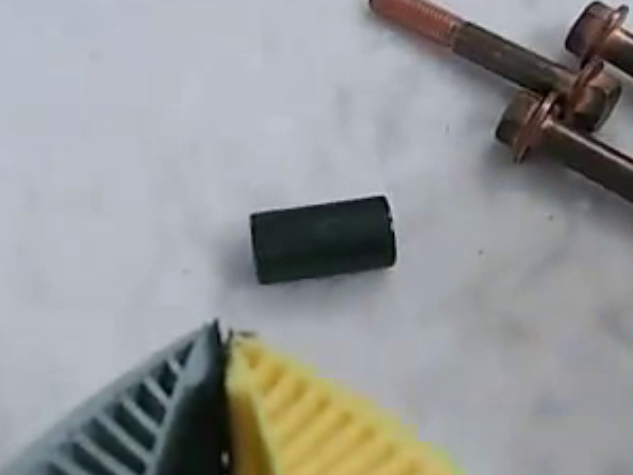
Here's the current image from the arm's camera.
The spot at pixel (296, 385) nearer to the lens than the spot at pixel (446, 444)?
Yep
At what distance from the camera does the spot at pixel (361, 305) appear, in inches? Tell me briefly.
Relative to the camera, the spot at pixel (361, 305) sits at a depth of 9.3 inches.
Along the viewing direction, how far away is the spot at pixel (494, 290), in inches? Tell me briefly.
The depth of the spot at pixel (494, 290) is 9.4 inches.
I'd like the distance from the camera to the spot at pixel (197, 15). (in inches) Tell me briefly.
The estimated depth of the spot at pixel (197, 15) from the camera is 11.1 inches.
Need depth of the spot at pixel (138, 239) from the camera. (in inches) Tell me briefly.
The estimated depth of the spot at pixel (138, 239) from the camera is 9.7 inches.
